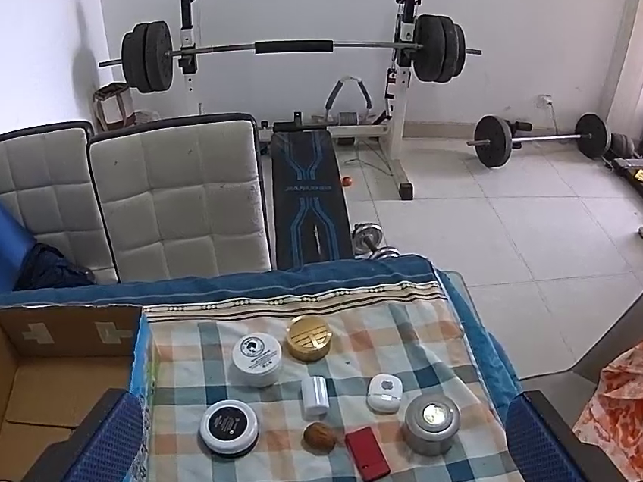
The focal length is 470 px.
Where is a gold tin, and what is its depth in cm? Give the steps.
Location: (310, 339)
Edge pixels: (285, 339), (331, 339)
Size in the image = 331 - 285 = 46 px
Actual size ~ 6.8 cm
Depth = focal length * actual size / size in the image = 470 * 6.8 / 46 = 69.5 cm
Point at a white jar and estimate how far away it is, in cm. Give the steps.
Location: (257, 358)
Edge pixels: (256, 333), (256, 387)
Size in the image = 387 - 333 = 54 px
Actual size ~ 7.7 cm
Depth = focal length * actual size / size in the image = 470 * 7.7 / 54 = 67.0 cm
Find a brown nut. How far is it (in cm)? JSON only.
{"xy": [318, 437], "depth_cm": 56.6}
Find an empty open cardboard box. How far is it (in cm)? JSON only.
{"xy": [38, 415], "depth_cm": 56.8}
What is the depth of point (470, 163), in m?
2.502
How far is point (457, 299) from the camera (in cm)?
73.0
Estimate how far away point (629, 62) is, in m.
2.279
